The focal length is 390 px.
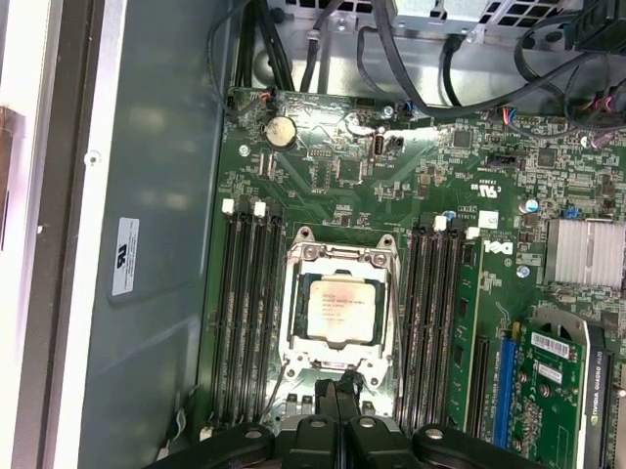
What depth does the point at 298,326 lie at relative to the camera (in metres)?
0.256

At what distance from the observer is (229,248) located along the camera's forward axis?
0.851 feet

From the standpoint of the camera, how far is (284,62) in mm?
275

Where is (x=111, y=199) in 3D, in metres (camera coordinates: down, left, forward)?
(-0.014, 0.072, 0.138)

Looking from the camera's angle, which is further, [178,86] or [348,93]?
[348,93]

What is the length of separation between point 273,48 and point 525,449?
30.8 centimetres

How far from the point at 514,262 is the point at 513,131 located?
0.293 ft

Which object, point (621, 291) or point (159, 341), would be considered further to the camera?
point (621, 291)

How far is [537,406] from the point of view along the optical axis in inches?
8.60

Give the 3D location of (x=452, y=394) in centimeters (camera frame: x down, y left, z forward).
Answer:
(10.0, -9.1, 25.0)

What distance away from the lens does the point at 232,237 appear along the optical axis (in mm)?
259

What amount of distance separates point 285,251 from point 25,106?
20.8cm

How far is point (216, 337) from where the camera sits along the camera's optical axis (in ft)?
0.846

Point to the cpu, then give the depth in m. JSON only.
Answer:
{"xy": [338, 309], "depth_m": 0.252}

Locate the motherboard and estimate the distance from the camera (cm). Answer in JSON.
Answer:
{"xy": [391, 186], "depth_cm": 26.3}

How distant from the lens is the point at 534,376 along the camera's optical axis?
224mm

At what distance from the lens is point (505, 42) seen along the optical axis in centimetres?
27.9

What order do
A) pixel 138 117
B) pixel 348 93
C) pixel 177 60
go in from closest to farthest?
pixel 138 117 < pixel 177 60 < pixel 348 93

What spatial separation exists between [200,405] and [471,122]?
0.267m
